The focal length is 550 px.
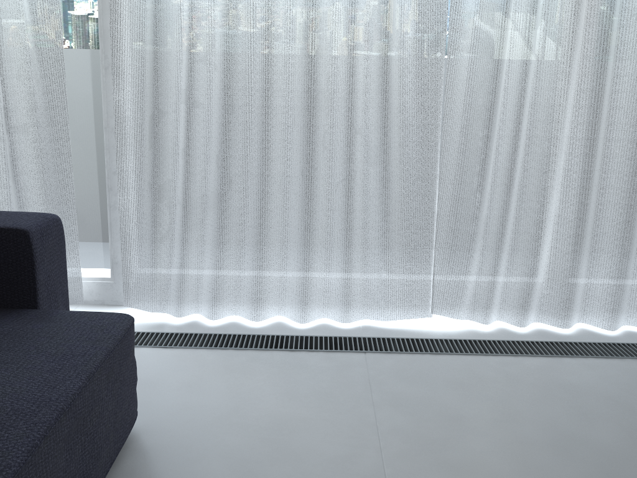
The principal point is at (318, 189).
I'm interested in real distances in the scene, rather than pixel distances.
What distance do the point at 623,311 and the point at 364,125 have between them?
116 cm

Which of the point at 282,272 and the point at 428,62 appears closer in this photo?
the point at 428,62

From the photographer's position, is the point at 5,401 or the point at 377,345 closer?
the point at 5,401

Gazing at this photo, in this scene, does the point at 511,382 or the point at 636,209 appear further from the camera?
the point at 636,209

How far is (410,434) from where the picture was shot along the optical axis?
1378 mm

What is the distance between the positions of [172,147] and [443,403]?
1192 millimetres

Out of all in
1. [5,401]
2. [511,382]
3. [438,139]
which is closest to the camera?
[5,401]

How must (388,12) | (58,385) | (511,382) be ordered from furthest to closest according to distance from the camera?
1. (388,12)
2. (511,382)
3. (58,385)

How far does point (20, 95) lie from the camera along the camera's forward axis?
1905mm

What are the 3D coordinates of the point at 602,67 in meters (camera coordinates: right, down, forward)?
(0.94, -0.41, 1.82)

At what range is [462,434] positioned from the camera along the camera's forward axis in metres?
1.38

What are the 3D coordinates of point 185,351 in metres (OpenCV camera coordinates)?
(-0.43, 0.52, 1.77)

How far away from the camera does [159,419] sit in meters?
1.42

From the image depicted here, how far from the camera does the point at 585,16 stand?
182 centimetres

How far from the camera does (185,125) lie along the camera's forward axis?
1.87 m

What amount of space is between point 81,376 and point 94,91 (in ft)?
4.11

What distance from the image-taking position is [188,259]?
6.43ft

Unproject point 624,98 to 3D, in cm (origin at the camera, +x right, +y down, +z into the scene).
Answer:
(104, -31, 187)

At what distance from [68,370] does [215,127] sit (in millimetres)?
1007

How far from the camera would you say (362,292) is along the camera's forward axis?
6.57 feet

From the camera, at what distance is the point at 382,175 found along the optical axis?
6.15 ft

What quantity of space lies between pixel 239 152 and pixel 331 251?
0.48 m

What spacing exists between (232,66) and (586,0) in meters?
1.19
